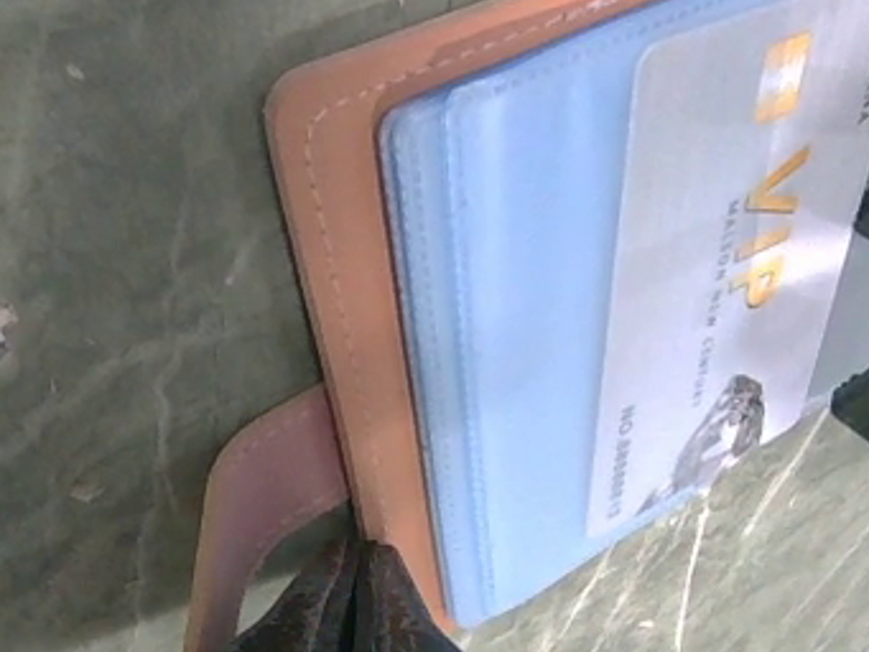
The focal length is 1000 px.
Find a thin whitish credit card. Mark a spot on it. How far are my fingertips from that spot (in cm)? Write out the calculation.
Where the fingertips would meet: at (408, 568), depth ≈ 14.9 cm
Thin whitish credit card: at (763, 105), depth ≈ 13.6 cm
Forward = object depth - fingertip depth = 13.6 - 14.9 = -1.3 cm
Right of the fingertips ≈ 4.8 cm
Down from the fingertips ≈ -6.5 cm
Total distance = √(forward² + right² + down²) = √((-1.3)² + 4.8² + (-6.5)²) = 8.2 cm
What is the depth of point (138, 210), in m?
0.10
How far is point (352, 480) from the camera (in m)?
0.14
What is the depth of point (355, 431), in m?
0.13
